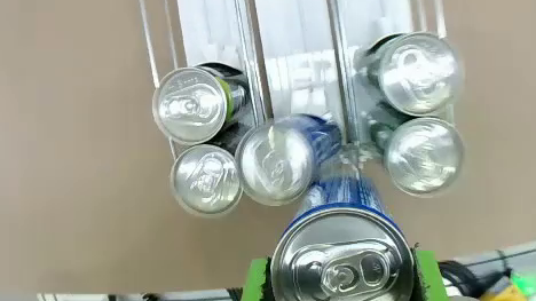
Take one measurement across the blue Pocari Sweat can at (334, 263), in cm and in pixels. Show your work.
Actual size ≈ 4.6 cm
Opposite edges: (276, 298), (397, 228)
Size in pixels = √((397 − 276)² + (298 − 228)²) = 140 px
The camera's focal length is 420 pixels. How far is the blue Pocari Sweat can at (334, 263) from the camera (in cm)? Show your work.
Depth = focal length × actual size / size in pixels = 420 × 4.6 / 140 = 13.8 cm
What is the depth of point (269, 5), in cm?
35.7
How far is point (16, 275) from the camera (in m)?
0.448
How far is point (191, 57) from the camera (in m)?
0.369
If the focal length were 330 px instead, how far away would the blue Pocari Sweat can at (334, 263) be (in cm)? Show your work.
Depth = focal length × actual size / size in pixels = 330 × 4.6 / 140 = 10.8 cm
